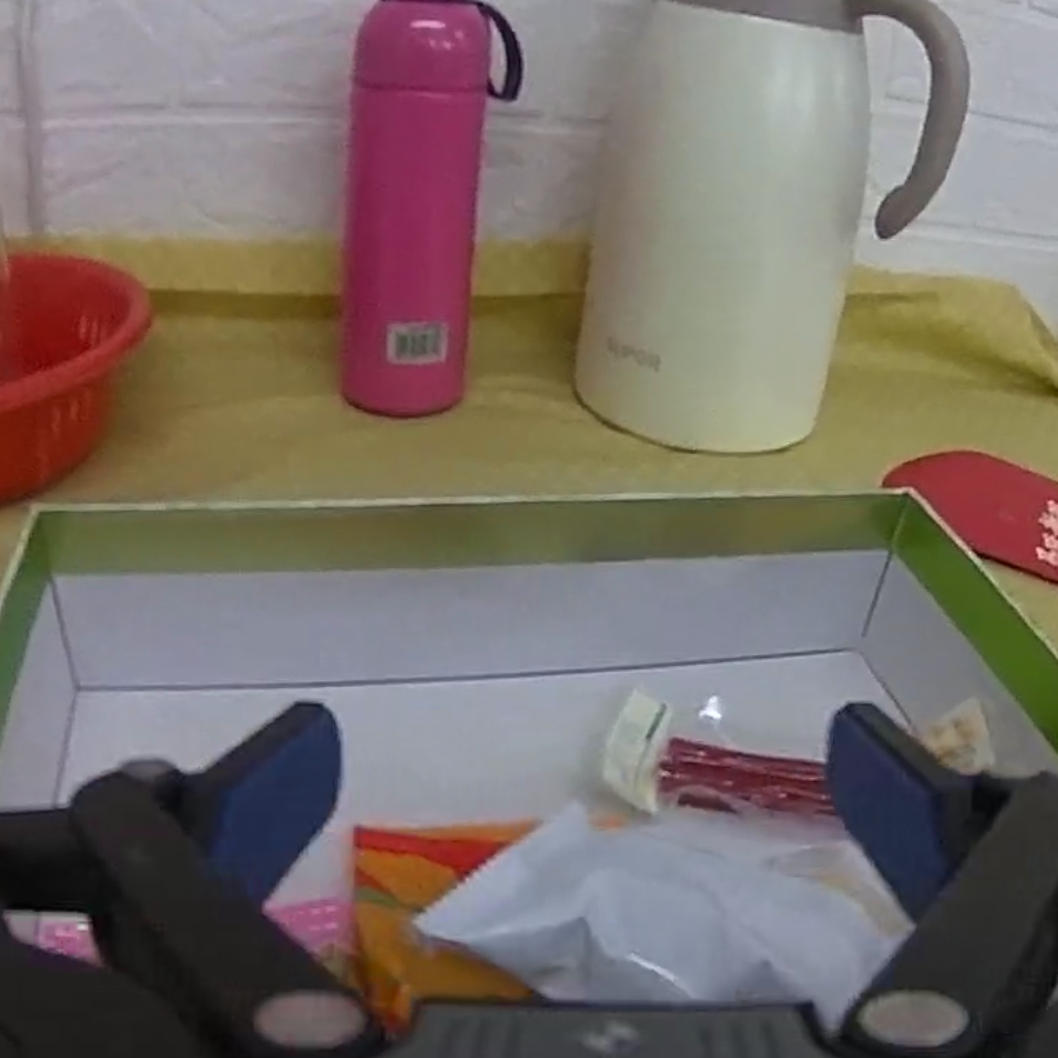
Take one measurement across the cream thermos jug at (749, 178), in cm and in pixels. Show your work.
Physical size ≈ 15.0 cm
Edge pixels: (604, 131), (903, 228)
Size in pixels = sqrt((903 - 604)^2 + (228 - 131)^2) = 314 px
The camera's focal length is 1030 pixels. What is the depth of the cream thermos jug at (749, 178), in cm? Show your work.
Distance from the camera = focal length * physical size / size in pixels = 1030 * 15.0 / 314 = 49.2 cm
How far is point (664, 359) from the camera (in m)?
0.488
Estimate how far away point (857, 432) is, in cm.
54.4
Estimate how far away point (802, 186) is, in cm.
45.1
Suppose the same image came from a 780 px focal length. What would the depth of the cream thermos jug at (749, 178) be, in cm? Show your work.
Distance from the camera = focal length * physical size / size in pixels = 780 * 15.0 / 314 = 37.3 cm
